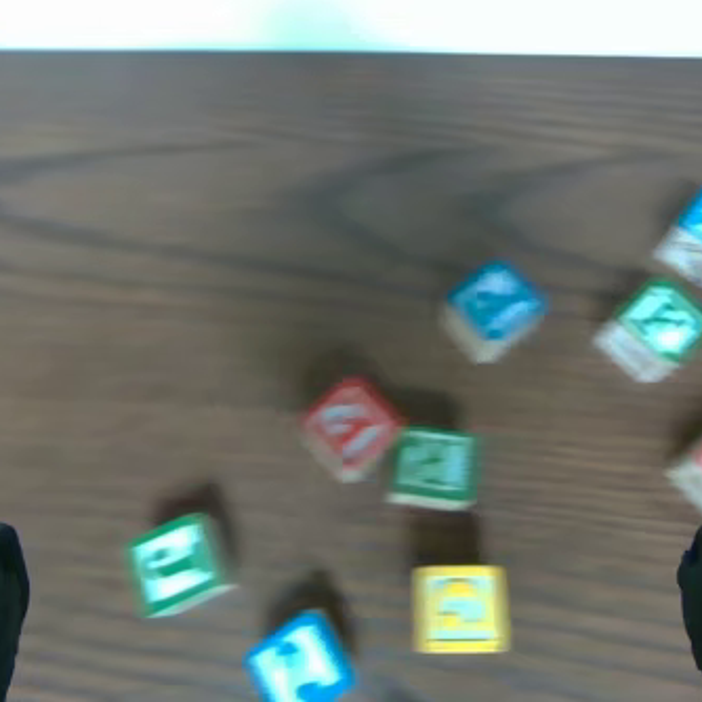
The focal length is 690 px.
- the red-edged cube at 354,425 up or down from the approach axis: down
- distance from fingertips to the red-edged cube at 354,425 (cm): 19
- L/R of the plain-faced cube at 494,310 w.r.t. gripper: right
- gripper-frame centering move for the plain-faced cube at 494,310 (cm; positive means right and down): (6, 5)
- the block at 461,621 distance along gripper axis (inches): 4
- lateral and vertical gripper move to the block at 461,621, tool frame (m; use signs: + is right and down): (0.04, 0.14)
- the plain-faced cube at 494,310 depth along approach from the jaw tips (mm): 199
